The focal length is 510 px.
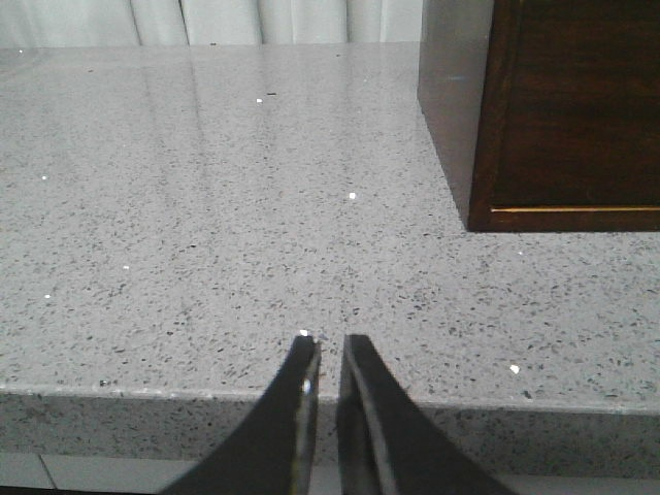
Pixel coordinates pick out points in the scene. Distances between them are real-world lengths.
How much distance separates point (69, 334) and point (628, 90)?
271mm

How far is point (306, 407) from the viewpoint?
0.268ft

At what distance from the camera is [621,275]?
0.790 ft

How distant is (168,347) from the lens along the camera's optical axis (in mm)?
212

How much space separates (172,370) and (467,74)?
0.204m

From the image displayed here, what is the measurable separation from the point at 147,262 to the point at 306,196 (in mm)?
107

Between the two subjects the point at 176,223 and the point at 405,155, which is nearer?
the point at 176,223

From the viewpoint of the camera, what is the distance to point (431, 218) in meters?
0.294

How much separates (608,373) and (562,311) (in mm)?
35

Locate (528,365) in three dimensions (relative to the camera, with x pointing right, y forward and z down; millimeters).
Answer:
(76, 196, 53)

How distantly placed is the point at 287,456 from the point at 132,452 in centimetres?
16.5

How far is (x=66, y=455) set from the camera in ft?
0.682

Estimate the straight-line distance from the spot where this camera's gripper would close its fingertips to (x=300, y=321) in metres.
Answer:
0.108

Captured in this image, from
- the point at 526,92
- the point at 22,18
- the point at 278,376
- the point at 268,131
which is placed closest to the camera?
the point at 278,376

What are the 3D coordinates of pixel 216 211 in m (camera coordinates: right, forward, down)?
(-0.070, 0.311, -0.009)

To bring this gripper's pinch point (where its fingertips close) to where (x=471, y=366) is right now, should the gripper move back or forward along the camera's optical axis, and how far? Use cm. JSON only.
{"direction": "forward", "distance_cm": 8.0}

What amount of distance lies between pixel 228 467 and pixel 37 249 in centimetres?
26.3

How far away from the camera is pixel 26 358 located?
0.689 feet

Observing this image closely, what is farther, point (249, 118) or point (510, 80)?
point (249, 118)

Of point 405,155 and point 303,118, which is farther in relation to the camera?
point 303,118

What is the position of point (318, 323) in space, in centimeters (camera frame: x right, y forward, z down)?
(-0.5, 22.1, 4.2)

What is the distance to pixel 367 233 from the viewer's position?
0.927ft

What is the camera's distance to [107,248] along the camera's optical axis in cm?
28.0

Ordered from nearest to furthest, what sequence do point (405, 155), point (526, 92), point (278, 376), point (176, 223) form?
point (278, 376) < point (526, 92) < point (176, 223) < point (405, 155)

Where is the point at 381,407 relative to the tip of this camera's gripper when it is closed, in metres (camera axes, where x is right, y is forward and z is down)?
(0.009, -0.034, -0.004)

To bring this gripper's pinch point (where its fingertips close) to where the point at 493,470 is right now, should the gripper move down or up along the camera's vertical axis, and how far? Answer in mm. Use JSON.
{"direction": "down", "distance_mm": 57}

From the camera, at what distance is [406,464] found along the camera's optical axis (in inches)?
2.65
